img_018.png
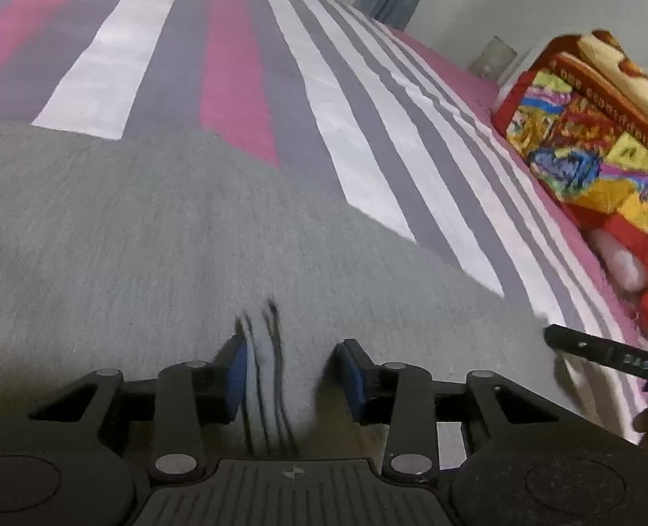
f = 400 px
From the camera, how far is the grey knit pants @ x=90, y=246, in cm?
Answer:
13.3
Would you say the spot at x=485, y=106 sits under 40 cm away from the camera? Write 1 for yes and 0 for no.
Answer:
0
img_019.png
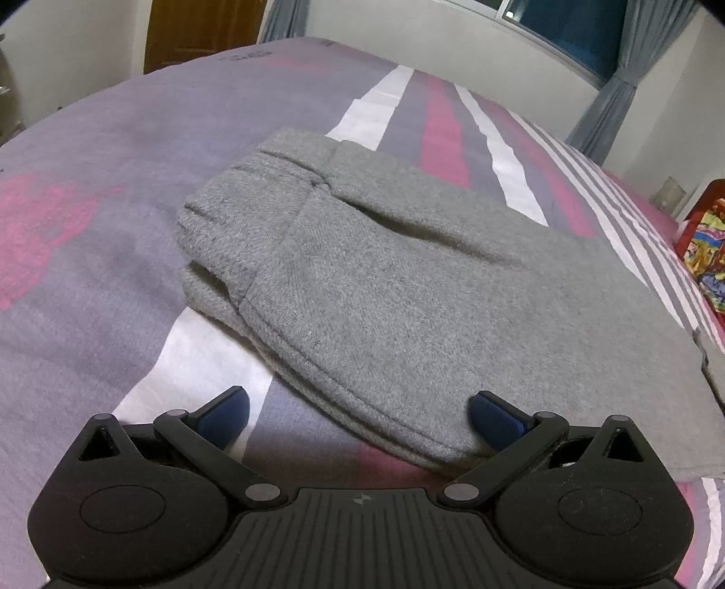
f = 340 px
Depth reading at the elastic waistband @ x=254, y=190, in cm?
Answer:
14.9
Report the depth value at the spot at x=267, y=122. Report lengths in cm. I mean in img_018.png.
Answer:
27.7
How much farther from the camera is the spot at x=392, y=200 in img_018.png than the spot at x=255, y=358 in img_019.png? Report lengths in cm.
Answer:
16.5
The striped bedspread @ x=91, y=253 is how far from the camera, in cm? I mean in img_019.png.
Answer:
12.7
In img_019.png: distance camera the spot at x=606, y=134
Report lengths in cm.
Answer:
135.5
